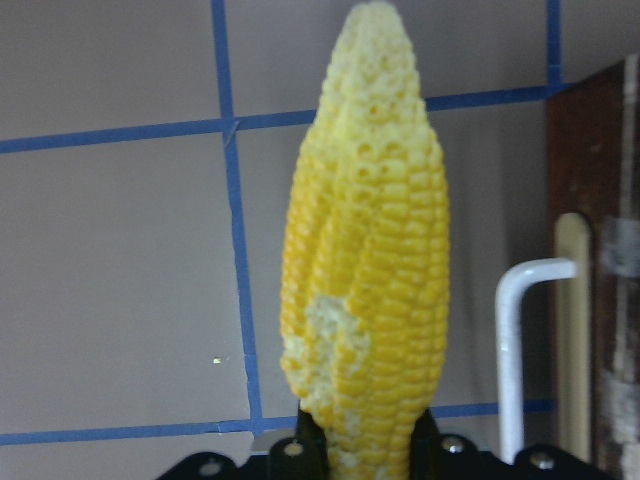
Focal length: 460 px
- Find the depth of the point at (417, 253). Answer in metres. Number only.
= 0.105
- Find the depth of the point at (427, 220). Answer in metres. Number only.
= 0.105
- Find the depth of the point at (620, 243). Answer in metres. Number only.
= 0.179
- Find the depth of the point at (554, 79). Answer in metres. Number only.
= 0.340
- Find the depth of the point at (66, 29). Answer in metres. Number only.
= 0.351
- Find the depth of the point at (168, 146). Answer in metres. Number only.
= 0.359
